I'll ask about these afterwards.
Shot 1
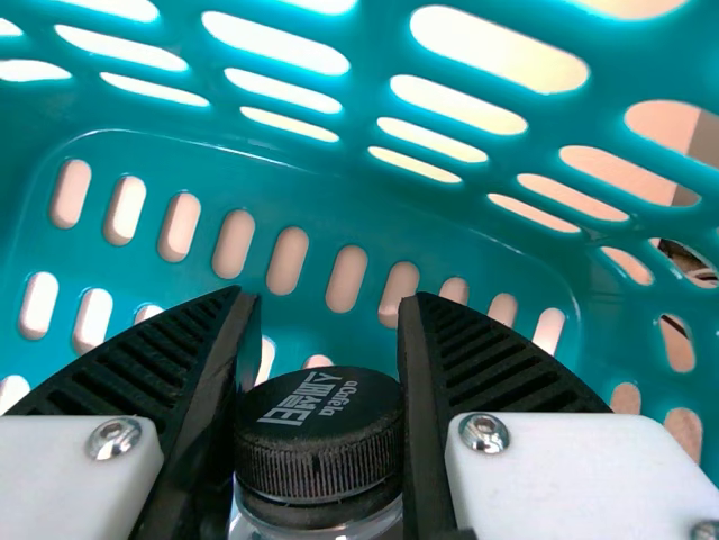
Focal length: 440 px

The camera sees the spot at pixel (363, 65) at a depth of 7.5 cm.
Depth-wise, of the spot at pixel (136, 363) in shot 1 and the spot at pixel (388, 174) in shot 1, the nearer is the spot at pixel (136, 363) in shot 1.
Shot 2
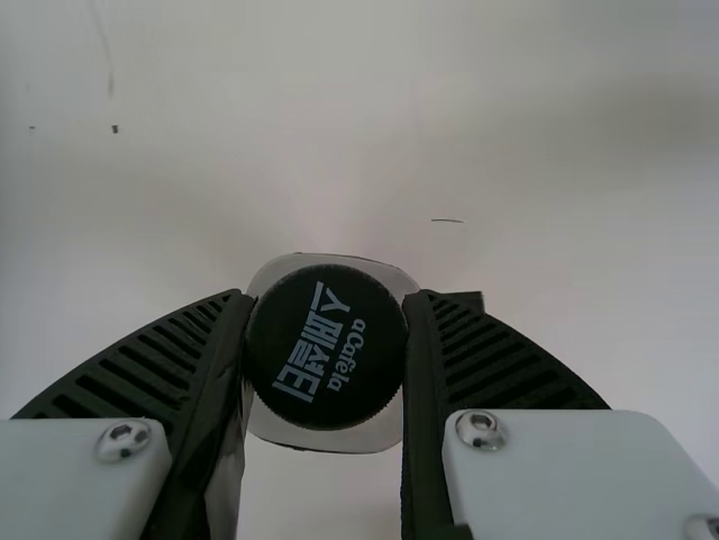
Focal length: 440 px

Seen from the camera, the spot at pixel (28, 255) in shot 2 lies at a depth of 30.4 cm.
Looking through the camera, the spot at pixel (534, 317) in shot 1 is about 15.0 cm away.
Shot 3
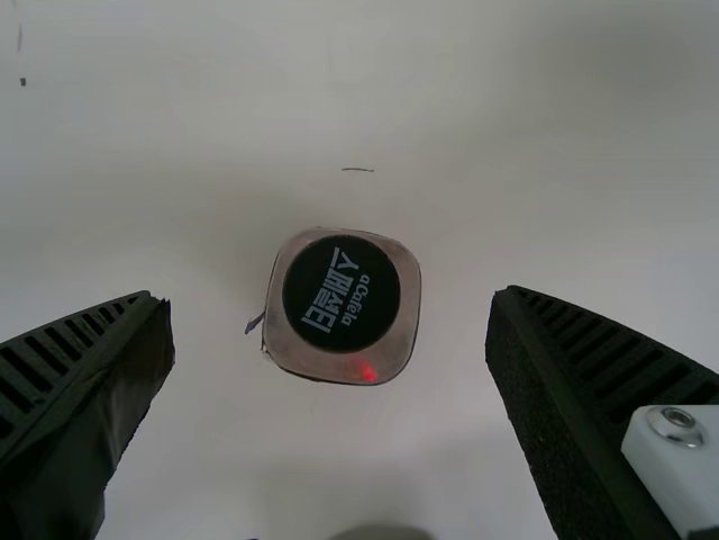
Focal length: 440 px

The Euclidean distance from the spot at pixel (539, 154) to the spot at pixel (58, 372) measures 32.8 cm.
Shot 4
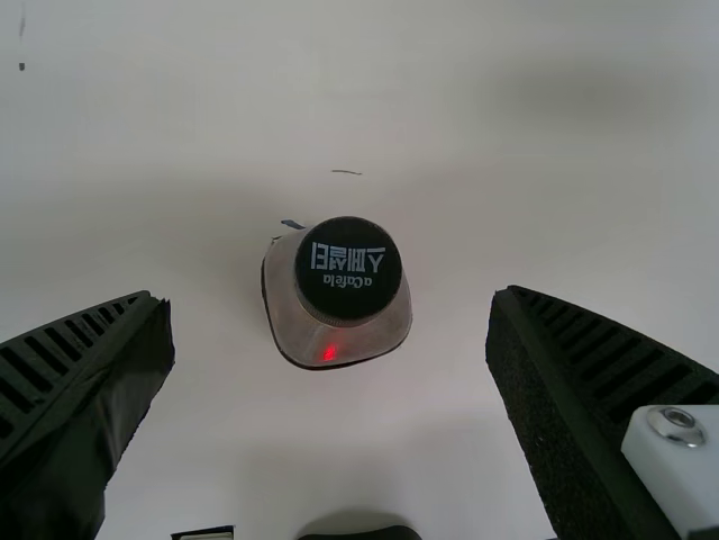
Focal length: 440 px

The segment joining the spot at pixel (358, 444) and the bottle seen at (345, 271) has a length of 18.7 cm.
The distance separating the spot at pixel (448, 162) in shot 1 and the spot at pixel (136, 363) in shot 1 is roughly 8.2 cm.
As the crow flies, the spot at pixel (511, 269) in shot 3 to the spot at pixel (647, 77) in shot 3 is 19.3 cm.
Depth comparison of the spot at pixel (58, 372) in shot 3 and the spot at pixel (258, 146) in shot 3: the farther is the spot at pixel (258, 146) in shot 3.
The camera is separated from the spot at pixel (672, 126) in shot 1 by 15.2 cm.
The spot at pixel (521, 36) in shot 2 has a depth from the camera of 37.7 cm.
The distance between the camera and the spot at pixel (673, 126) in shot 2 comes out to 37.6 cm.
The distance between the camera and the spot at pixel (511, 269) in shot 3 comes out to 31.3 cm.
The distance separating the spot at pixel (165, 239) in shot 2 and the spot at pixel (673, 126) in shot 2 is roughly 42.9 cm.
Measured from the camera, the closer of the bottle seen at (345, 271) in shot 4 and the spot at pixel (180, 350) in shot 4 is the bottle seen at (345, 271) in shot 4.
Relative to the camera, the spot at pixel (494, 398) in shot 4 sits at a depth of 32.0 cm.
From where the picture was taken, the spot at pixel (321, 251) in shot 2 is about 32.6 cm away.
